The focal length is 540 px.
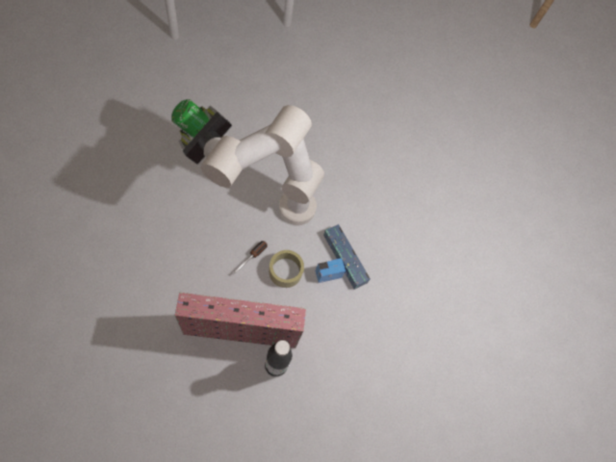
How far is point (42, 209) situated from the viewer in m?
1.493

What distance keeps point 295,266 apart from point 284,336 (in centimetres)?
26.0

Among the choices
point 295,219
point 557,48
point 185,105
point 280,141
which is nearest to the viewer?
point 280,141

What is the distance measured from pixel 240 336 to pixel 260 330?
0.334 feet

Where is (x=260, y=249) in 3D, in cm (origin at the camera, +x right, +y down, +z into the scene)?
(-13.1, 5.2, 149.3)

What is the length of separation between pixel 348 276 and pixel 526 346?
52.8 centimetres

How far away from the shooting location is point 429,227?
1607 mm

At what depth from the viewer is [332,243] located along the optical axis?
1.509 m

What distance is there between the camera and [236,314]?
1.235 m

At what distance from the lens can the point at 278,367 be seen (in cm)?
125.7

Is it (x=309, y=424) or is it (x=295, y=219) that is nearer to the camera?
(x=309, y=424)

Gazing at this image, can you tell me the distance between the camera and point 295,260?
4.925ft

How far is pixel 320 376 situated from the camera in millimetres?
1400

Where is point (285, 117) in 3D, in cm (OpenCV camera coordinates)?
(-5.1, -25.7, 123.3)

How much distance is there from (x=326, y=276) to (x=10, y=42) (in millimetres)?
1237

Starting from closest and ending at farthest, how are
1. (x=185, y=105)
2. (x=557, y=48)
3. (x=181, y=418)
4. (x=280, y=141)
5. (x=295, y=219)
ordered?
(x=280, y=141) → (x=181, y=418) → (x=185, y=105) → (x=295, y=219) → (x=557, y=48)

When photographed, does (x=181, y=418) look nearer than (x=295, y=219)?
Yes

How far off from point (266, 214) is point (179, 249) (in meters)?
0.264

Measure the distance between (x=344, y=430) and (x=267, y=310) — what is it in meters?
0.381

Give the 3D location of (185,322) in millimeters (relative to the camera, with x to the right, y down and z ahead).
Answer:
(-289, 217, 1277)

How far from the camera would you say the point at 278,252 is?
4.822 feet

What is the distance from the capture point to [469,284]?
154.9cm

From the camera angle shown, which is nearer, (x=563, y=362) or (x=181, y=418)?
(x=181, y=418)
